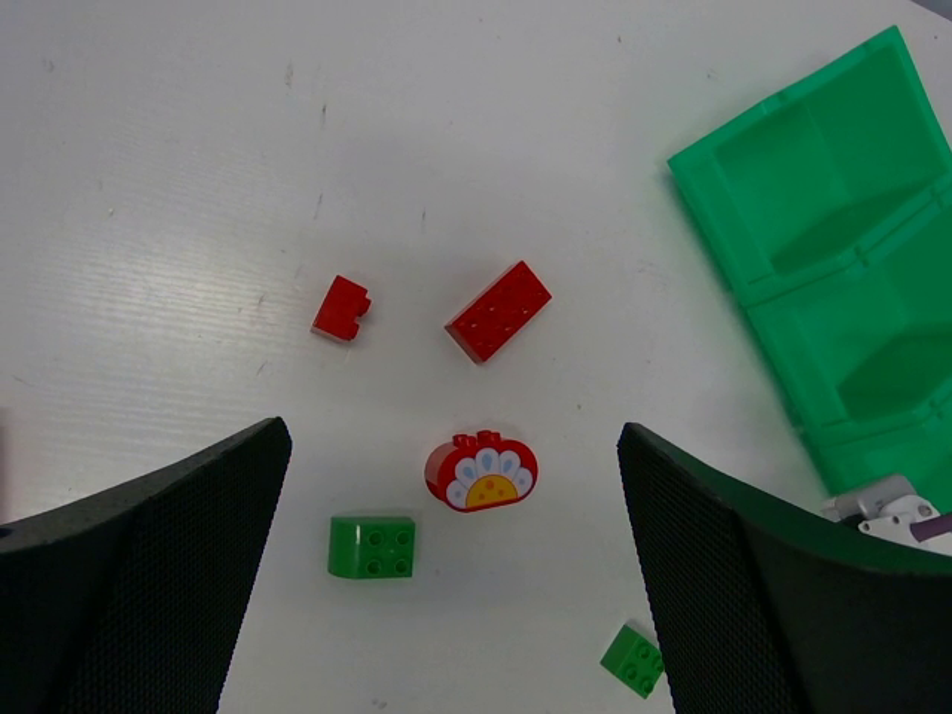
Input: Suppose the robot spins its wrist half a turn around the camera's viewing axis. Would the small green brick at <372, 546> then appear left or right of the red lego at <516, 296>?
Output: Right.
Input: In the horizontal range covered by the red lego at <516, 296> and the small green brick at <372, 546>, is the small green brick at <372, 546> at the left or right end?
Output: Left.
